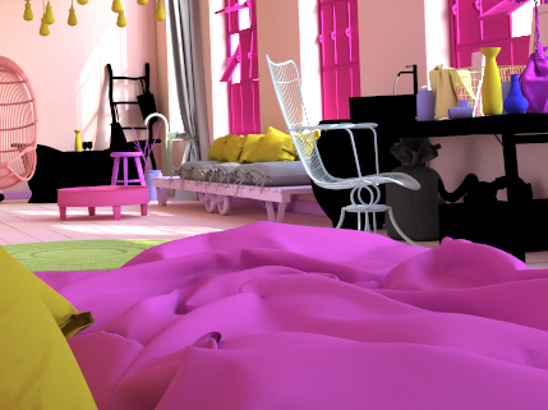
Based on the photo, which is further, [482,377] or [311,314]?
[311,314]

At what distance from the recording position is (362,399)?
1811mm

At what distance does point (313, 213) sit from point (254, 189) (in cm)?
103

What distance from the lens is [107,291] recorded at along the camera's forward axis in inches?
105

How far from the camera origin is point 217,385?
175cm

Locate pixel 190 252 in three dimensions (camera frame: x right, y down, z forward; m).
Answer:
(-0.23, 0.13, 3.15)

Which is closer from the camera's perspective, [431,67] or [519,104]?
[519,104]

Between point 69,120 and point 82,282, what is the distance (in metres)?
12.3

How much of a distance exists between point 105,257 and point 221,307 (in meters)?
4.44

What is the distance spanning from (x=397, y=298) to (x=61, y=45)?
1263cm

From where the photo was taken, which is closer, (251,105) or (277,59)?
(277,59)

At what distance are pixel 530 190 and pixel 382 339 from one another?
16.9 feet

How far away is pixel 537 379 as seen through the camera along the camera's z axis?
1.94 meters

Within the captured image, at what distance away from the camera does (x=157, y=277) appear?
2792 mm

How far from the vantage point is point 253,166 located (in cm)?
980

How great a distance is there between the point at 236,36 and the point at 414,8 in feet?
15.7

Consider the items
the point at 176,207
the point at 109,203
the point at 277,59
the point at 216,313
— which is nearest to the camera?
the point at 216,313

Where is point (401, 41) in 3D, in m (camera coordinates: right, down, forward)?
(0.97, -1.25, 8.78)

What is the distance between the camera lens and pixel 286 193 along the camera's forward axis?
29.8ft

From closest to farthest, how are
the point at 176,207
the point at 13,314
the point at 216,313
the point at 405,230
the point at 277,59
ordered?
the point at 13,314 < the point at 216,313 < the point at 405,230 < the point at 277,59 < the point at 176,207

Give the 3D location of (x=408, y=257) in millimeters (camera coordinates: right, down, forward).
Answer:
(389, 151, 3436)

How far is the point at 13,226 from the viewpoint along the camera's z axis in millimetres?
9913

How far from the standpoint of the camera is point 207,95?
13.2 m
